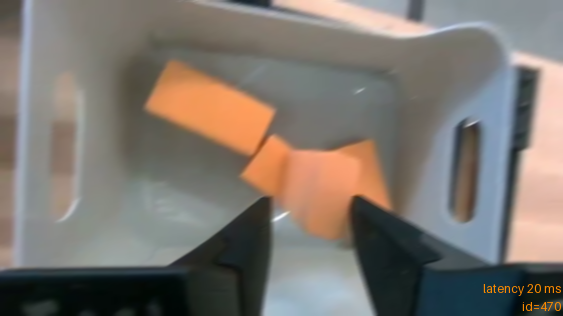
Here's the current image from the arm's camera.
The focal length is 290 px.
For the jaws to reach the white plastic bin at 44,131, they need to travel 9.6 cm to the left, 3.0 cm up and 0.0 cm forward.
